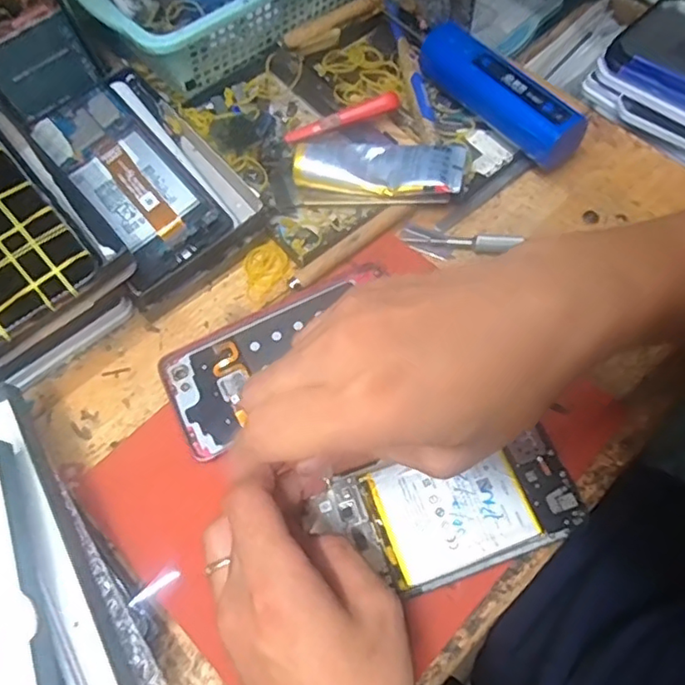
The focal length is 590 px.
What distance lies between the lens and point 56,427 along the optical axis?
0.358 metres

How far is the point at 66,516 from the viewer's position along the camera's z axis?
11.87 inches

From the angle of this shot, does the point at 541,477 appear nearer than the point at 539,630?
Yes

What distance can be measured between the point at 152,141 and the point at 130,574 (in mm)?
274

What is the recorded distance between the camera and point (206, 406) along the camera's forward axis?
354 mm

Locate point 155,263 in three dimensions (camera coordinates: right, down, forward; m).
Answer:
(-0.118, -0.050, 0.371)

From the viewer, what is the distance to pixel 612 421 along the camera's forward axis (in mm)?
342

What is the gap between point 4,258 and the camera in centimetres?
31.2

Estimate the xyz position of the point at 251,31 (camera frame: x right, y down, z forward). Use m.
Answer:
(-0.068, -0.232, 0.438)

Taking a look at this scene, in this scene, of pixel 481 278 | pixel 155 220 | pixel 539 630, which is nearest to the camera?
pixel 481 278

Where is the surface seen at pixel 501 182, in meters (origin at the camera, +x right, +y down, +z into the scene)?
(0.115, -0.116, 0.426)

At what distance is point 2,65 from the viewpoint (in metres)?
0.393

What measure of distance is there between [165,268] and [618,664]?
0.394 m

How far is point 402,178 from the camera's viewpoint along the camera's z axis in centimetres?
38.8

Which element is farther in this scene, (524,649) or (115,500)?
(524,649)

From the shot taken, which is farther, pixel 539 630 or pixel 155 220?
pixel 539 630

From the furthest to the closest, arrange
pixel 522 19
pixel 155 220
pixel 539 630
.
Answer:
pixel 522 19 → pixel 539 630 → pixel 155 220

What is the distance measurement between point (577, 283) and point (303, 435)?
117 millimetres

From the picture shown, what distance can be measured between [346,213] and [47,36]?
0.774 ft

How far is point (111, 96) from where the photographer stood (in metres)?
0.416

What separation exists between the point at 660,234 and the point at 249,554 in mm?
220

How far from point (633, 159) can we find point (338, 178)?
21.4 cm

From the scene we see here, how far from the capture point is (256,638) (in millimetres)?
244
